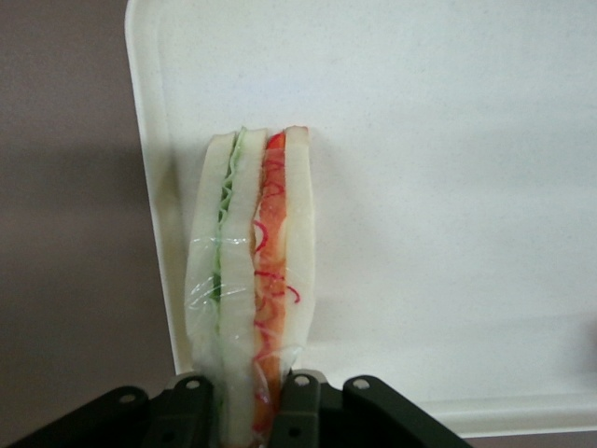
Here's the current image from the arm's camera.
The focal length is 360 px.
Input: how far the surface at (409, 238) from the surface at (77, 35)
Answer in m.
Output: 0.194
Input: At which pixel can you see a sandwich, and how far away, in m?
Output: (256, 280), 0.130 metres
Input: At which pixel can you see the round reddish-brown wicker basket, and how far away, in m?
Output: can't see any round reddish-brown wicker basket
